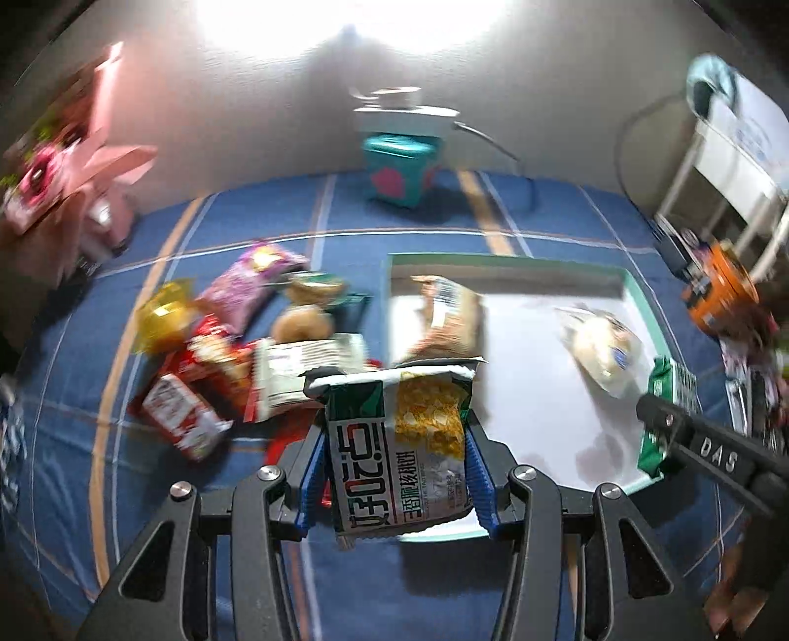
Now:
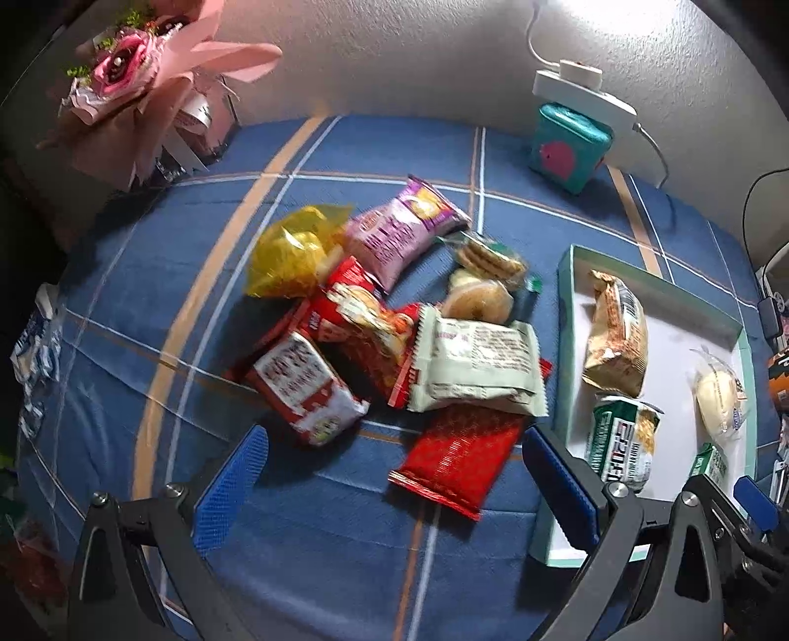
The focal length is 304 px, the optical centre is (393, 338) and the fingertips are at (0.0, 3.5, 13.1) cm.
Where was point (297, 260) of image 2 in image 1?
[161, 325]
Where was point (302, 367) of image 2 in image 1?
[173, 399]
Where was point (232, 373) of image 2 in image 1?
[131, 410]
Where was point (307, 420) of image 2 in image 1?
[185, 440]
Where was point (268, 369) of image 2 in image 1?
[151, 404]
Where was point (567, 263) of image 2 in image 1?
[384, 272]
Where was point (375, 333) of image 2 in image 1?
[218, 366]
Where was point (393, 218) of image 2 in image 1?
[238, 276]
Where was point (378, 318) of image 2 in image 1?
[223, 355]
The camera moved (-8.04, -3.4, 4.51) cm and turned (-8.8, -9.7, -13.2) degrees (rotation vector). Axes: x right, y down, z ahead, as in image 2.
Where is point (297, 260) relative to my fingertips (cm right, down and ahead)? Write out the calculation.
Match in image 1: (161, 325)
Lens distortion: too large to triangulate
Depth ≈ 16.1 cm
Right of the camera ≈ -5.4 cm
Down from the camera ≈ -4.4 cm
Offset = (right, down, depth) − fingertips = (-5.4, -4.4, 16.1) − (0.0, 3.5, 13.1) = (-5.4, -7.9, 3.0) cm
Would the fingertips close on that exact spot? no
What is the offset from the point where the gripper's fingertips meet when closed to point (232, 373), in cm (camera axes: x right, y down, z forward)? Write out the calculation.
Match in image 1: (131, 410)
Lens distortion: large, but it has little effect on this depth
Without the rotation = (131, 410) rotated by (8.8, 9.7, 13.2) degrees = (208, 309)
Disparity in y = 309 − 373 = -64 px
Pixels from centre = 309 − 338 = -29 px
Depth = (focal length × move down − pixels from centre × move ahead) / disparity = (304 × (-3.4) − (-29) × 4.51) / (-64) = (-1033.6 − (-130.79)) / (-64) = -902.81 / (-64) = 14.1 cm
Right of the camera ≈ -8.4 cm
Down from the camera ≈ 1.8 cm
Offset = (right, down, depth) − fingertips = (-8.4, 1.8, 14.1) − (0.0, 3.5, 13.1) = (-8.4, -1.7, 1.0) cm
Would the fingertips close on that exact spot? no
